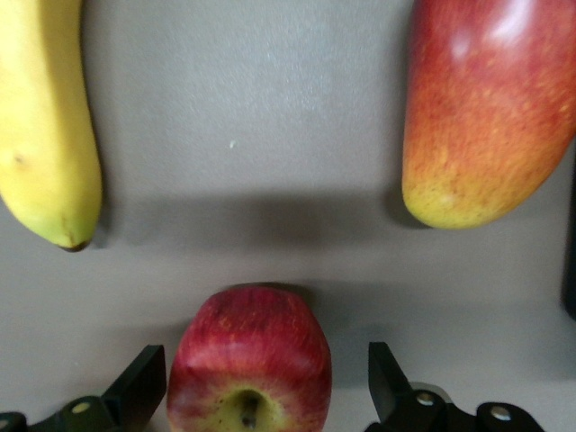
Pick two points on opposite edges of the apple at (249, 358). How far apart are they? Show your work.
True size ≈ 6.1 cm
Edge pixels: (175, 358), (330, 358)
Size in pixels = 330 - 175 = 155 px
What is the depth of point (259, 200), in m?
0.171
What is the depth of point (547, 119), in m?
0.110
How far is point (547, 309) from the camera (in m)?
0.183
